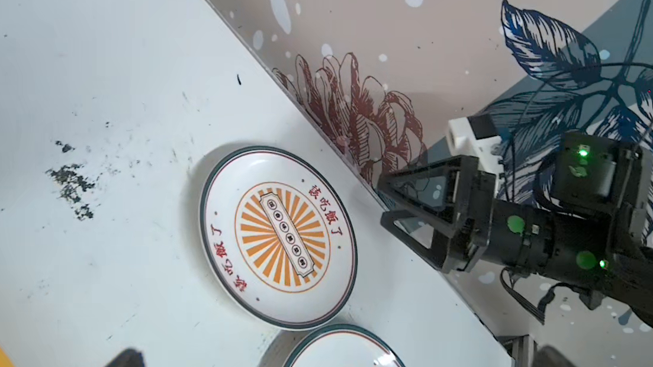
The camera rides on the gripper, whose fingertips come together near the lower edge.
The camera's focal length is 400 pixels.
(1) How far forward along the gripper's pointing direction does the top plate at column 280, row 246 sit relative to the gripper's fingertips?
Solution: 25 cm
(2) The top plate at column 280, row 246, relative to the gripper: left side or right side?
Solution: Left
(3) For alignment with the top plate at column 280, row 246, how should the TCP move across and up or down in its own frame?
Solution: Left 5 cm and down 18 cm
